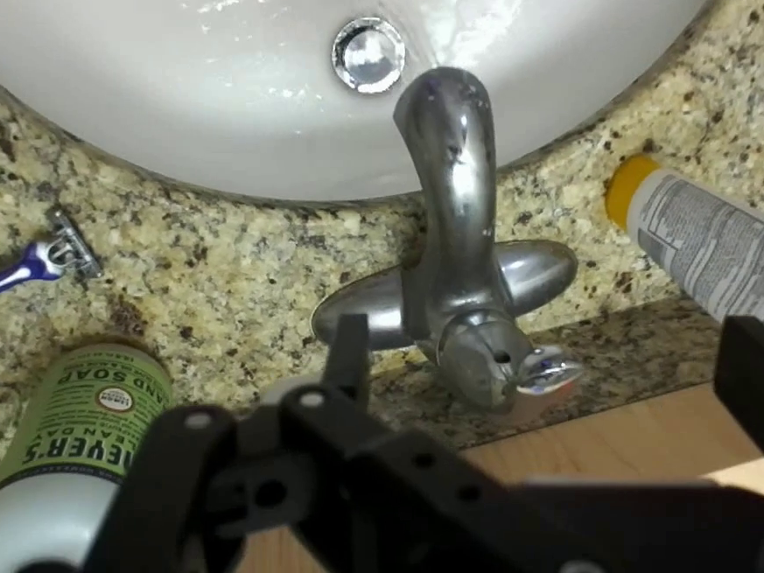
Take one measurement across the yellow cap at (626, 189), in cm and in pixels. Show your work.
True span ≈ 4.1 cm
Edges: (610, 219), (645, 155)
Span in the image = sqrt((645 - 610)^2 + (219 - 155)^2) = 73 px
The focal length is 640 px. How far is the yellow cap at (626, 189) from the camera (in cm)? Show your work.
Depth = focal length * true span / span in the image = 640 * 4.1 / 73 = 35.9 cm
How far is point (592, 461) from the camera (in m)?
0.327
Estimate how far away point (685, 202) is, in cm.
31.7
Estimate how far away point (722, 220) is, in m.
0.296
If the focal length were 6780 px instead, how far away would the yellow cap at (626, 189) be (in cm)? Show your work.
Depth = focal length * true span / span in the image = 6780 * 4.1 / 73 = 380.8 cm
